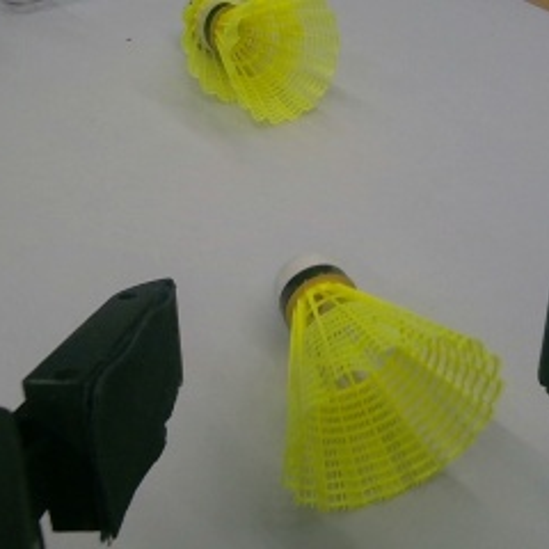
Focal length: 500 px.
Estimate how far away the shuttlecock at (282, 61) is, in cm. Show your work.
Physical size ≈ 7.9 cm
Edge pixels: (188, 61), (335, 61)
Apparent size = 335 - 188 = 147 px
Distance = focal length * physical size / apparent size = 500 * 7.9 / 147 = 26.9 cm
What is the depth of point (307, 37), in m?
0.26
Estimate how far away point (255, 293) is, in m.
0.19
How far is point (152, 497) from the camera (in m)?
0.14
